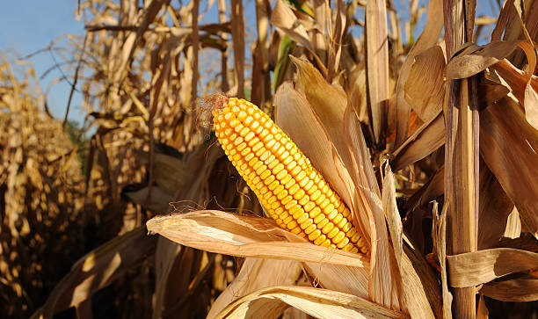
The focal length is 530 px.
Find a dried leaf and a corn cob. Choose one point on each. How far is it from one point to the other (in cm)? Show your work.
Dried leaf: pixel (245, 238), depth ≈ 45.3 cm
Corn cob: pixel (283, 177), depth ≈ 43.0 cm
Difference in the image plane ≈ 6.2 cm
Depth difference = 45.3 − 43.0 = 2.3 cm
Straight-line distance = √(difference in the image plane² + depth difference²) = √(6.2² + 2.3²) = 6.6 cm
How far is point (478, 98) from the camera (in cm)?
42.3
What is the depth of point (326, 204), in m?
0.449
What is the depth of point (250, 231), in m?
0.460
